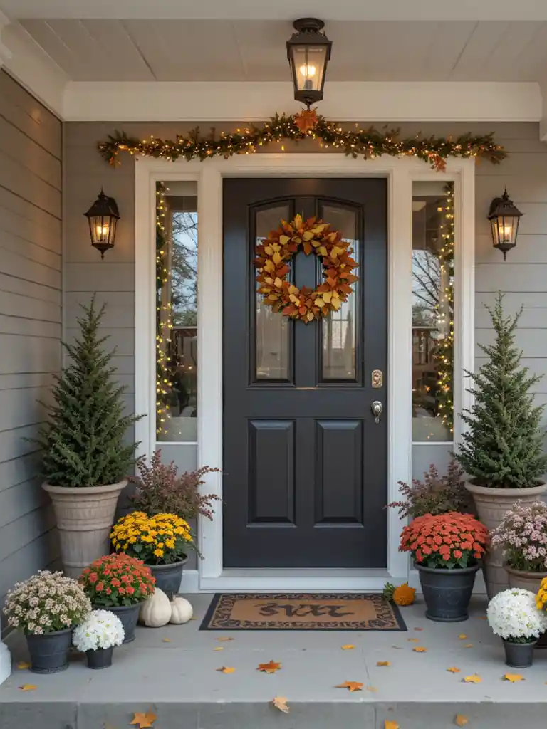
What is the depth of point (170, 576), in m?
3.873
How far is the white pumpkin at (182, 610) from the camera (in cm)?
374.6
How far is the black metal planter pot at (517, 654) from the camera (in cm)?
317.8
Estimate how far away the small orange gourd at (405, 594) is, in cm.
402.3
